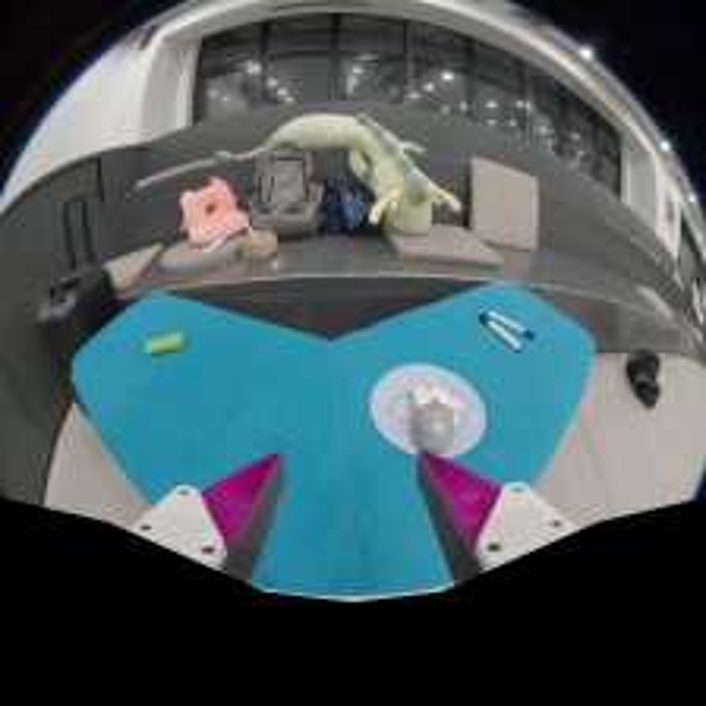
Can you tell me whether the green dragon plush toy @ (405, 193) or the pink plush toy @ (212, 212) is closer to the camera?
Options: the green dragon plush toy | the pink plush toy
the green dragon plush toy
